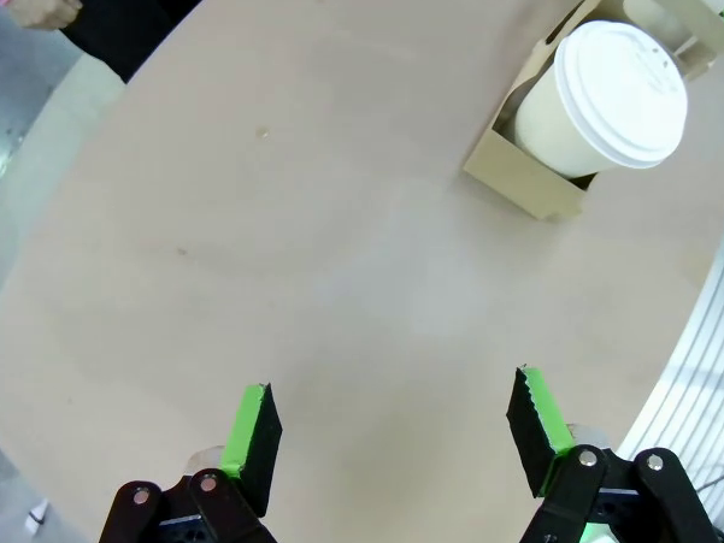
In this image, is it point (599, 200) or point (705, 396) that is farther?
point (705, 396)

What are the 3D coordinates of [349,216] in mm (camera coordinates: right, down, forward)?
(-10, -47, 369)

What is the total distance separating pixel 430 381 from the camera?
13.98 inches

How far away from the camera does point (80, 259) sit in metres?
0.371

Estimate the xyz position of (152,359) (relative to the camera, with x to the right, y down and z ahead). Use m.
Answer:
(-0.191, 0.079, 0.361)

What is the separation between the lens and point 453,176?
37.0 cm

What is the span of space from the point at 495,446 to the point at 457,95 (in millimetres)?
318

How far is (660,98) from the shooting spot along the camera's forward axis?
0.627 ft

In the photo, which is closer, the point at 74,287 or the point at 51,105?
the point at 74,287

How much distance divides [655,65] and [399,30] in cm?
26.3

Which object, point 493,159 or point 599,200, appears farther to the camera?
point 599,200

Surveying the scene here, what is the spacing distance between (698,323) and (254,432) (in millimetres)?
641

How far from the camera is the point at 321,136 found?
1.233 feet

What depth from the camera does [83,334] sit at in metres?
0.365

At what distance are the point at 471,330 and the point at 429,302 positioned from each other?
4.3 cm

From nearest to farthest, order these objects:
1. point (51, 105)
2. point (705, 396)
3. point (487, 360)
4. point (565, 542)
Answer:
point (565, 542) < point (487, 360) < point (705, 396) < point (51, 105)

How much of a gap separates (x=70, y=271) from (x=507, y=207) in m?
0.423

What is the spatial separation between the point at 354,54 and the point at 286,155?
0.121m

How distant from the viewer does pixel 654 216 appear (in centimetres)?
36.4

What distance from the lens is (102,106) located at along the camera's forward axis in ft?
4.348

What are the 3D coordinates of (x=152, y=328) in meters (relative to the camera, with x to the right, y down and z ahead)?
(-0.191, 0.050, 0.364)

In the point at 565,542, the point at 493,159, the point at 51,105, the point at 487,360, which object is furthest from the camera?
the point at 51,105

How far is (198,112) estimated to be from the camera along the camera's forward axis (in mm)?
381
